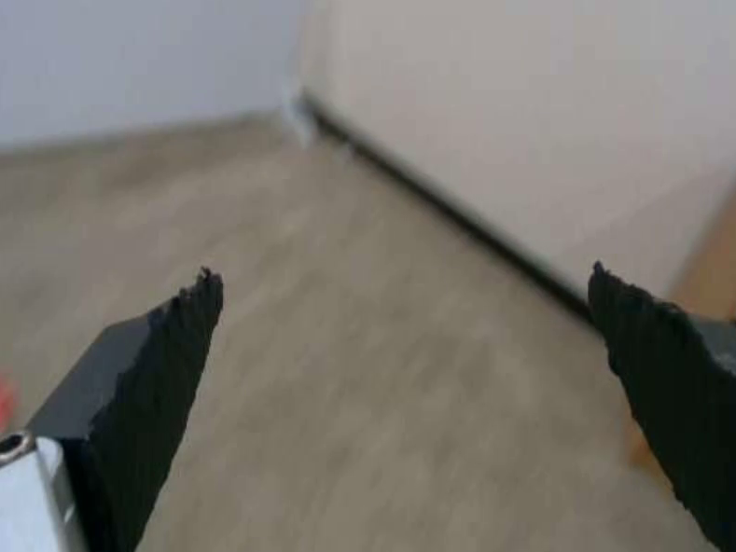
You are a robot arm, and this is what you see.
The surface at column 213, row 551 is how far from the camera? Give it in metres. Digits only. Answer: 0.484
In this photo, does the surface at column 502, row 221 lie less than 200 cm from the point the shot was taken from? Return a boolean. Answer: True
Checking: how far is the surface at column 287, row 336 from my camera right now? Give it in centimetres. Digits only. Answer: 74.3
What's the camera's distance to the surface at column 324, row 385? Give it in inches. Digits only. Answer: 27.5
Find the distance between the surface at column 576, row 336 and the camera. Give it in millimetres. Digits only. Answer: 1054
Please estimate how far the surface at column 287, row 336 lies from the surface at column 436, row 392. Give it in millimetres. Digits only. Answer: 261
